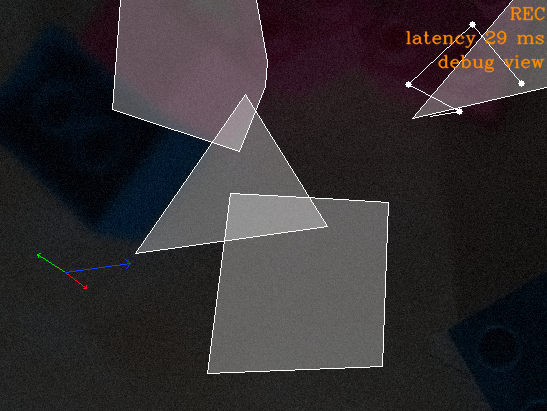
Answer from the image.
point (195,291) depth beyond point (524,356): 5.1 cm
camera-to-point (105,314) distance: 19.1 cm
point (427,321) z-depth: 15.9 cm
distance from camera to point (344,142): 17.4 cm
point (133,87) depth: 16.1 cm
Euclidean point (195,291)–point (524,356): 8.6 cm
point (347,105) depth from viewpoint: 17.5 cm
